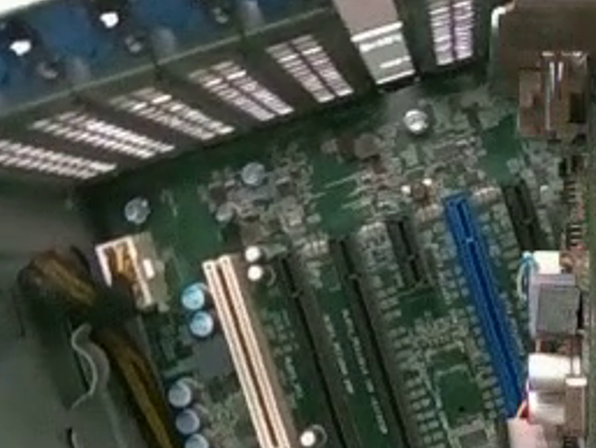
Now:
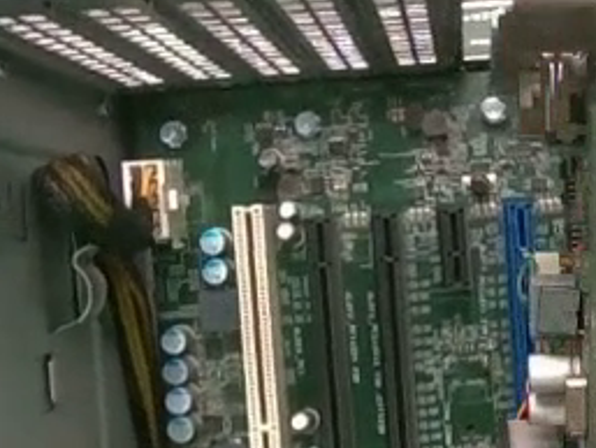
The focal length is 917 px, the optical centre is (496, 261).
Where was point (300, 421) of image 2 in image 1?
[308, 438]
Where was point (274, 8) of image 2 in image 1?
[191, 83]
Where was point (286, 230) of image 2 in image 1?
[256, 272]
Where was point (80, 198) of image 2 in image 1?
[63, 287]
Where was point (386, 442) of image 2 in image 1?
[389, 439]
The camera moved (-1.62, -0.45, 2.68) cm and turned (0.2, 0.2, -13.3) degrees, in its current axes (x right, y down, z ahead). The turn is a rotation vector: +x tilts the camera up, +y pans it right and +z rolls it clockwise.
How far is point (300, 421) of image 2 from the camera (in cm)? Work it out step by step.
In image 1: (308, 438)
Lens distortion: small
With the camera's turn undone = (308, 438) rotated by (-0.2, -0.2, 13.3) degrees = (268, 393)
Parallax in x = 268 - 300 = -32 px
Pixels from centre = 268 - 496 = -228 px
Depth = (focal length * move right - pixels from centre * move ahead) / parallax = (917 * (-1.62) - (-228) * 2.68) / (-32) = (-1485.54 - (-611.04)) / (-32) = -874.5 / (-32) = 27.3 cm
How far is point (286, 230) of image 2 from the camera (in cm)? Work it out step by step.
In image 1: (256, 272)
Lens distortion: small
With the camera's turn undone = (256, 272) rotated by (-0.2, -0.2, 13.3) degrees = (256, 219)
Parallax in x = 256 - 286 = -30 px
Pixels from centre = 256 - 496 = -240 px
Depth = (focal length * move right - pixels from centre * move ahead) / parallax = (917 * (-1.62) - (-240) * 2.68) / (-30) = (-1485.54 - (-643.2)) / (-30) = -842.34 / (-30) = 28.1 cm
